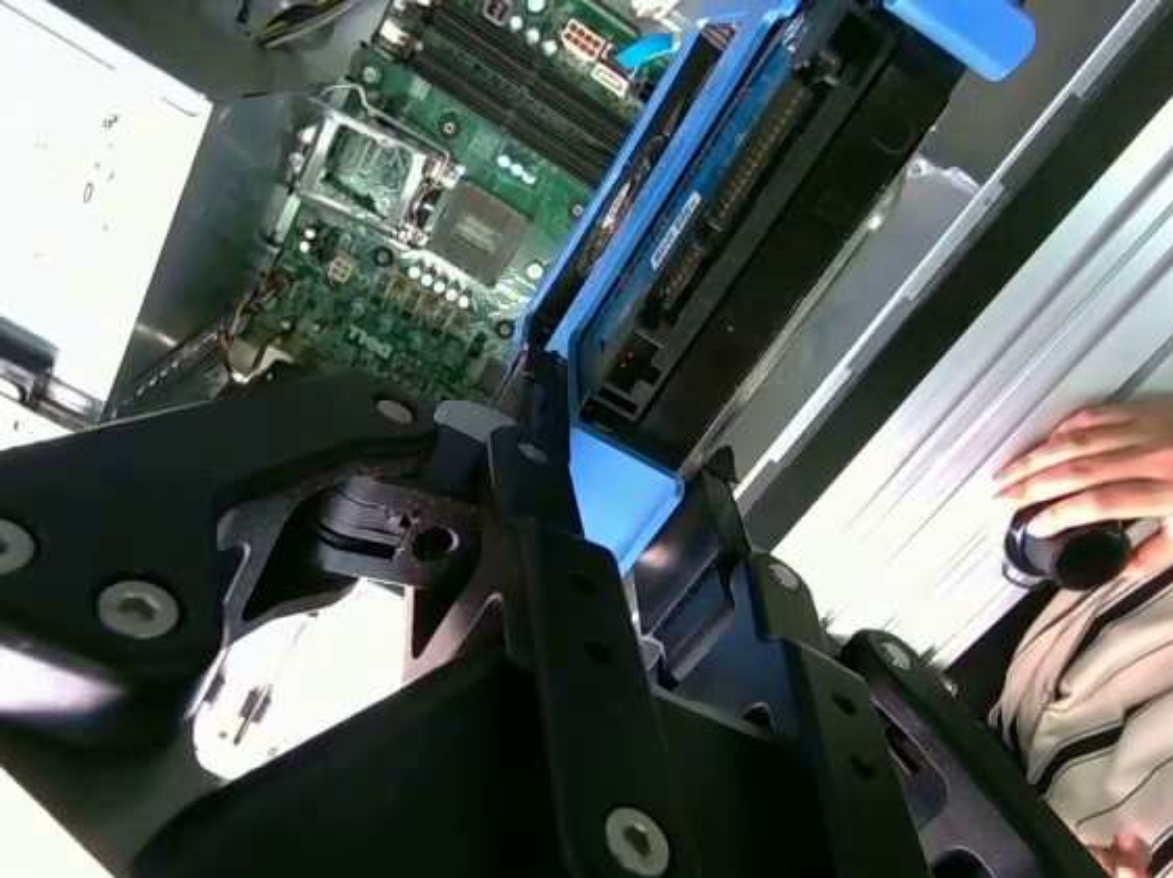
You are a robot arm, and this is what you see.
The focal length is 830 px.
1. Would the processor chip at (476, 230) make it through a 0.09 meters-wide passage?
Yes.
